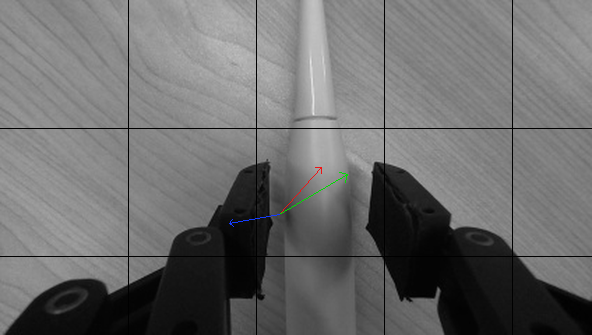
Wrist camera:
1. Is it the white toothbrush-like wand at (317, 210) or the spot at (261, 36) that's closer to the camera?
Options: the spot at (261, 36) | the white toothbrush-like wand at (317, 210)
the white toothbrush-like wand at (317, 210)
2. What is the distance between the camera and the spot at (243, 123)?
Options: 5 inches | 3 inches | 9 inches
5 inches
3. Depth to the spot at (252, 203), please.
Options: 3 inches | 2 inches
3 inches
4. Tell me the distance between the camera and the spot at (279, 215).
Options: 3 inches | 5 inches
5 inches
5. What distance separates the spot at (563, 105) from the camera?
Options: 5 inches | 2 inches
5 inches
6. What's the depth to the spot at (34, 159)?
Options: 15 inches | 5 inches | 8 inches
5 inches
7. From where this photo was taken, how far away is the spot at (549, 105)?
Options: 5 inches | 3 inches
5 inches
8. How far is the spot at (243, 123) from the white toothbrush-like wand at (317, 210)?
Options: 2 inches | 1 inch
2 inches
